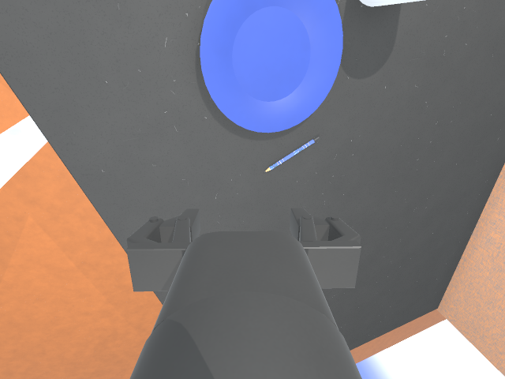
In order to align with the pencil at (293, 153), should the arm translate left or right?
Right.
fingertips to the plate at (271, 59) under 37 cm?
Yes.
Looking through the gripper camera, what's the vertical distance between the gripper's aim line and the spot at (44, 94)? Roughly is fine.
Up 8 cm.
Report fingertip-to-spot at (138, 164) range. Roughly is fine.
Approx. 28 cm.
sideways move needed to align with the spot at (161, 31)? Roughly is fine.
Left 10 cm.
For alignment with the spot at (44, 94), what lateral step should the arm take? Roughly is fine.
Left 24 cm.
